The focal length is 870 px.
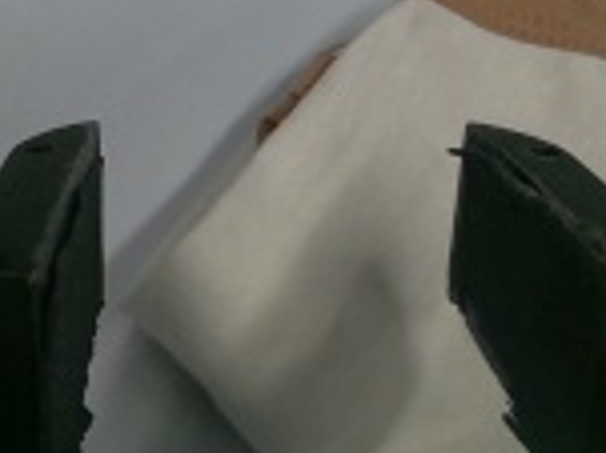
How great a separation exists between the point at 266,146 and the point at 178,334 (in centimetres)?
2.5

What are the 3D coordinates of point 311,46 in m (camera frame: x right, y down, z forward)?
(0.001, -0.035, 0.166)

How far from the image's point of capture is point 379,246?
0.352 ft

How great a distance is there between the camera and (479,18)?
0.500 feet

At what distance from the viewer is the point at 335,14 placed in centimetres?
17.2

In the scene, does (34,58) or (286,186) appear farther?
(34,58)

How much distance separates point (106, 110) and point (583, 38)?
0.086 metres

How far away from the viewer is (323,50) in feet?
0.546

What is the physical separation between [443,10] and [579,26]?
0.095 ft

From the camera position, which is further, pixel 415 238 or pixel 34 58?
pixel 34 58

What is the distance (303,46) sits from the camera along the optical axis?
0.166m

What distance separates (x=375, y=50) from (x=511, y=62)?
0.029m

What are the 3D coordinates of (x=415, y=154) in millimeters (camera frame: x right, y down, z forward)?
(15, -10, 120)

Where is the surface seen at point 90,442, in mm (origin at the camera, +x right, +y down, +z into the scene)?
(-30, 30, 123)

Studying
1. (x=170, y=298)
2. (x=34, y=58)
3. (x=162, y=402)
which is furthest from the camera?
(x=34, y=58)

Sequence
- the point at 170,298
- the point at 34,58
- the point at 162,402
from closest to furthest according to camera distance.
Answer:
the point at 170,298 → the point at 162,402 → the point at 34,58

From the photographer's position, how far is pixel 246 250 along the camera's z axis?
0.322 ft

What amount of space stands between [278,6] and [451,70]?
0.046 meters

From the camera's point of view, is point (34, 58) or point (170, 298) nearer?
point (170, 298)

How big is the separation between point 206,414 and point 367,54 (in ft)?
0.189

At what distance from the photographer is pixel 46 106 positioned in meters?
0.148

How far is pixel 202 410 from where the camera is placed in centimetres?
12.9

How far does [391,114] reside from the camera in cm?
12.3
